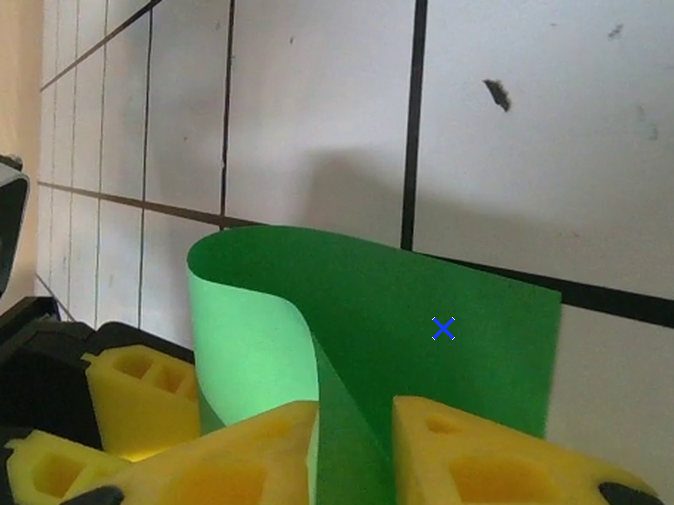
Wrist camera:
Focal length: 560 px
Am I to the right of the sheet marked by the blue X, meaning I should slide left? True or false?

false

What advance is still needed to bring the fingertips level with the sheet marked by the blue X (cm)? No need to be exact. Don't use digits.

two centimetres

